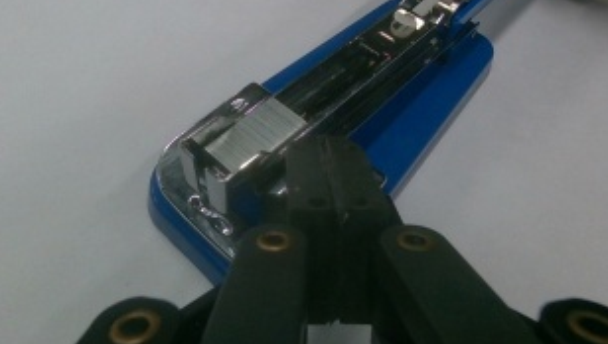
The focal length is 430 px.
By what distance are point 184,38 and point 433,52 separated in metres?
0.095

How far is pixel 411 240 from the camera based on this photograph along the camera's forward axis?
0.238ft

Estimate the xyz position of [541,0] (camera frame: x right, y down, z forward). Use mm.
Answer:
(110, -79, 199)

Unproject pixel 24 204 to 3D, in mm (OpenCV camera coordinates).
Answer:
(-83, 10, 123)

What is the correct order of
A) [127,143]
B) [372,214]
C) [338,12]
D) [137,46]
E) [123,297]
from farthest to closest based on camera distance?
[338,12], [137,46], [127,143], [123,297], [372,214]

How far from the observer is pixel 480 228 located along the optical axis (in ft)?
0.434

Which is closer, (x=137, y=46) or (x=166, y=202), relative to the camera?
(x=166, y=202)

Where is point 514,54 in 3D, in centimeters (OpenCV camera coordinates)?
(8.6, -4.8, 17.7)

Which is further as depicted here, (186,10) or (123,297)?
(186,10)

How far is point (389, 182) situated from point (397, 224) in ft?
0.152

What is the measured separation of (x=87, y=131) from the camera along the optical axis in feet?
0.455

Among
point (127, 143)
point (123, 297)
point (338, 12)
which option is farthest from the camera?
point (338, 12)

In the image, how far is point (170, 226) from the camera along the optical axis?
11.5 centimetres

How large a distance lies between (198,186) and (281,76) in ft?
0.188

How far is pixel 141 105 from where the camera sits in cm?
14.7

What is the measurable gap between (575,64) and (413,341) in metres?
0.165

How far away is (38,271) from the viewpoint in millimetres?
113

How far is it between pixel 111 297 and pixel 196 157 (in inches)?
1.87

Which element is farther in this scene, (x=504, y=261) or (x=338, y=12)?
(x=338, y=12)

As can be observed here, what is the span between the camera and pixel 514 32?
185 millimetres

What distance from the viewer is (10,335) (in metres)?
0.104

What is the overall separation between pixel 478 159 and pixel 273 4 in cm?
10.6

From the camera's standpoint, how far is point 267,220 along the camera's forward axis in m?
0.091
